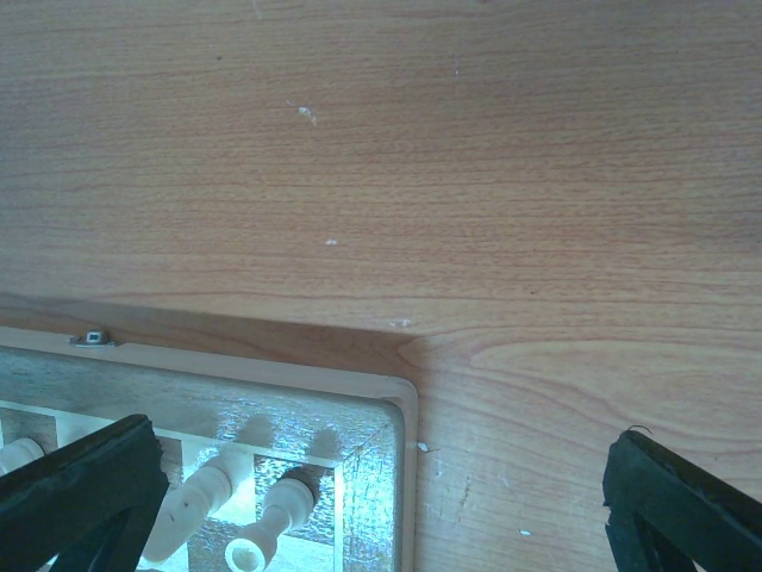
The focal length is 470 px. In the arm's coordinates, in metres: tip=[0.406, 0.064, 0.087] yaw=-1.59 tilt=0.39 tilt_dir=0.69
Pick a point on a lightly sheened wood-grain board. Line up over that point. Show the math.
Lightly sheened wood-grain board: at (493, 203)
Where the gripper would land: (442, 350)
Error right in the image ≈ 0.015 m
Error up in the image ≈ 0.051 m
Image right, in the arm's axes = (cos(yaw), sin(yaw)) = (cos(-1.59), sin(-1.59)) = (-0.019, -1.000)
Image up, in the arm's axes = (-sin(yaw), cos(yaw)) = (1.000, -0.019)
Move = error right * image right + error up * image up = 0.015 * (-0.019, -1.000) + 0.051 * (1.000, -0.019) = (0.051, -0.016) m
New position = tip + move = (0.406, 0.064) + (0.051, -0.016) = (0.457, 0.048) m
Distance to move = sqrt(0.051^2 + (-0.016)^2) = 0.053 m
Lined up before the move (within 0.02 m)? 0.053 >= 0.02, so no
